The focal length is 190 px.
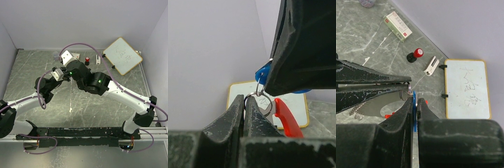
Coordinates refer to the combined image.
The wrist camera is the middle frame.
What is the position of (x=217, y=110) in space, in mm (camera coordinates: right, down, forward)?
(-135, 103, 741)

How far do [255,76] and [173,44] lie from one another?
52.5 cm

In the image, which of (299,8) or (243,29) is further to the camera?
(243,29)

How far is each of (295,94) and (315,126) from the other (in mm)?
130

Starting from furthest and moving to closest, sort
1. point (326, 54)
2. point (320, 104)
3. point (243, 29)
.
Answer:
point (243, 29), point (320, 104), point (326, 54)

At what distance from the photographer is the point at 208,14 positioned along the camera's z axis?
65.9 cm

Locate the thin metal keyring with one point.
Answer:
(257, 93)

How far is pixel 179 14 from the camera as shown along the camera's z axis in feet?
1.918

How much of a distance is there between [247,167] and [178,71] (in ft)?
2.038

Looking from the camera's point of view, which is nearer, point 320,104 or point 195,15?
point 195,15

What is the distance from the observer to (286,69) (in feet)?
0.364

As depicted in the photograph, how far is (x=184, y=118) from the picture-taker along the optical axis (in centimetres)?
63.7

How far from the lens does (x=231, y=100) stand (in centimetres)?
73.9

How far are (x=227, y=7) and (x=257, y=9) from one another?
0.163 metres

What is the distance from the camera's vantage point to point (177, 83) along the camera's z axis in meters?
0.606

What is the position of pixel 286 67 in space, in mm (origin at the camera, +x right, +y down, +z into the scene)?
(20, -10, 109)

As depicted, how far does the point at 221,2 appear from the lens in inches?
27.18

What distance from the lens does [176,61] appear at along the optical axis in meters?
0.595
